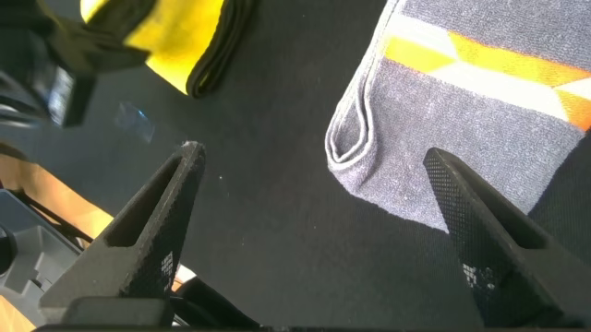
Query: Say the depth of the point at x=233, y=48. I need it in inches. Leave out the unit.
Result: 12.5
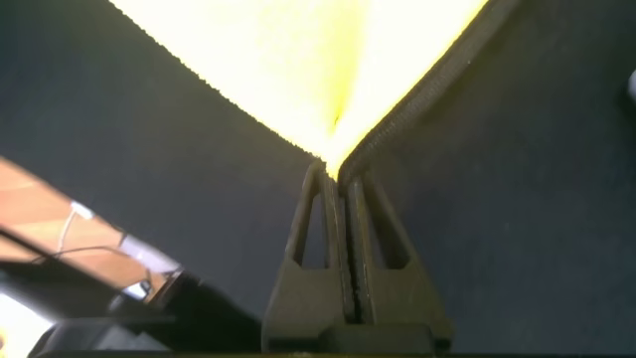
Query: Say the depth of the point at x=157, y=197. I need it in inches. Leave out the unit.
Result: 7.8
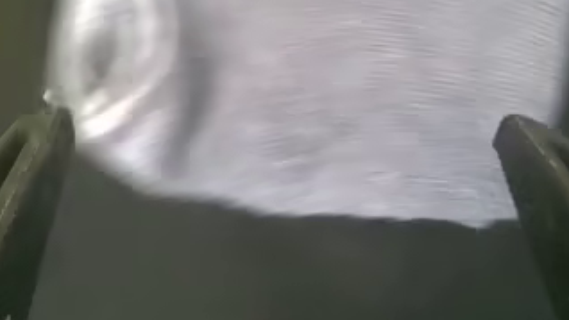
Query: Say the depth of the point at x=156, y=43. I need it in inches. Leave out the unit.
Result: 6.5
